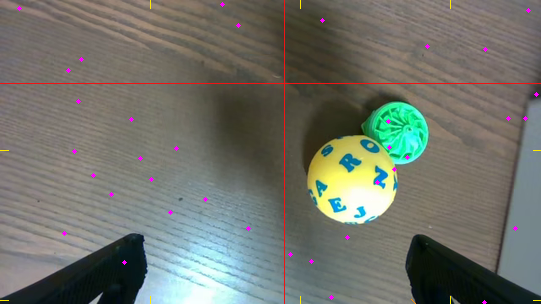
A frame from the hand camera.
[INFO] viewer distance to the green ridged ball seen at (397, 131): 21.9 cm.
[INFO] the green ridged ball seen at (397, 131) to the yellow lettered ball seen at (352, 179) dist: 7.1 cm.
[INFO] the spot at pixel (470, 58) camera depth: 26.2 cm.
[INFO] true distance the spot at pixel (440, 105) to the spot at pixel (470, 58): 5.7 cm.
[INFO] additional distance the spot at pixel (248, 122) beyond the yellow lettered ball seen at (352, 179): 6.0 cm.
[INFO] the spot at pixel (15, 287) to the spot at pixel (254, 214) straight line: 19.5 cm.
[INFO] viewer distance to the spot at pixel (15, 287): 21.5 cm.
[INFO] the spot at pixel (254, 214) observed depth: 23.5 cm.
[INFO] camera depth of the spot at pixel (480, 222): 25.1 cm.
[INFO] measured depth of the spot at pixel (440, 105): 25.6 cm.
